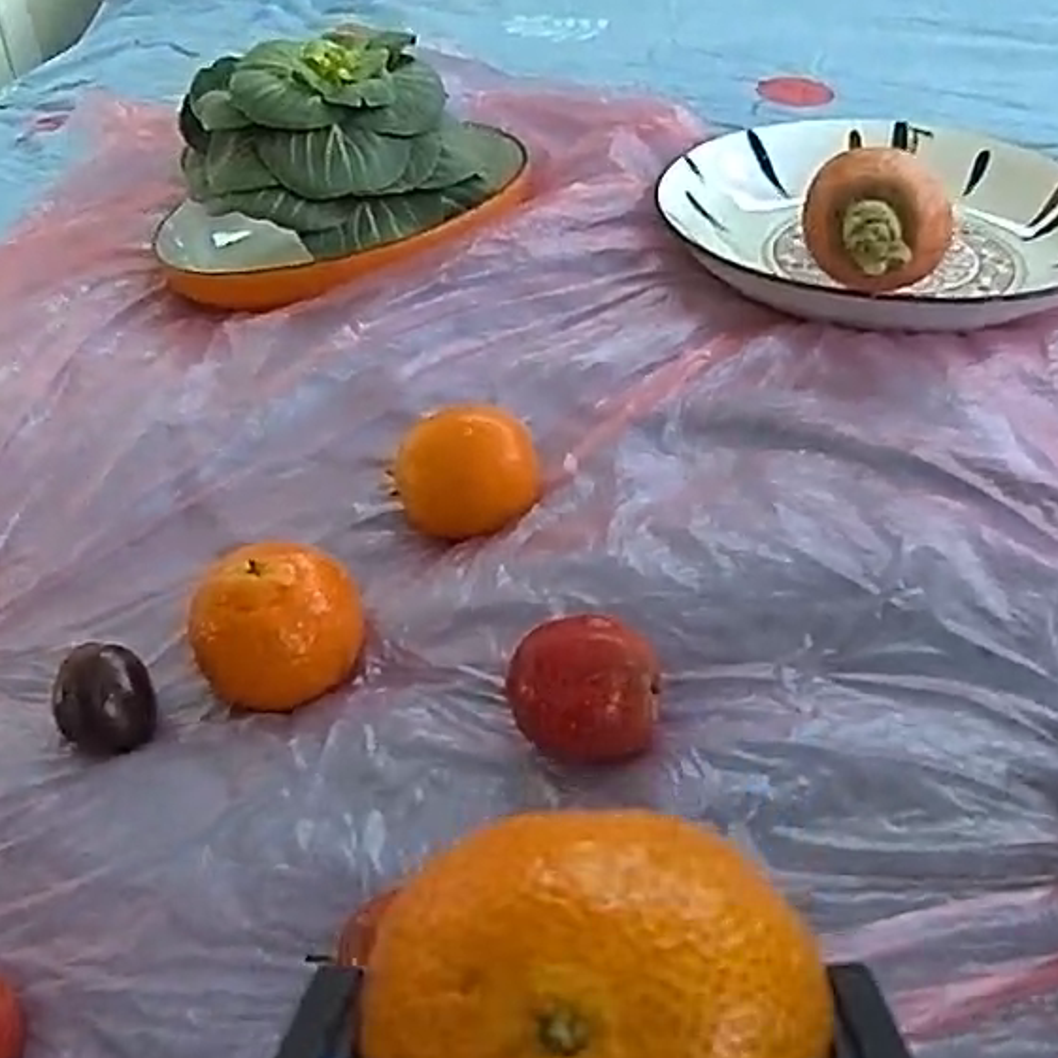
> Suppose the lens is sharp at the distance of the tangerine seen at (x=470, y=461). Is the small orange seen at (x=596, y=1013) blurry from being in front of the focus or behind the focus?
in front of the focus
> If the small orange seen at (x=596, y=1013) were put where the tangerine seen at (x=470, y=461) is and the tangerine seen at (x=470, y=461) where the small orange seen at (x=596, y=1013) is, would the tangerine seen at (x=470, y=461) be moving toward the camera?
yes
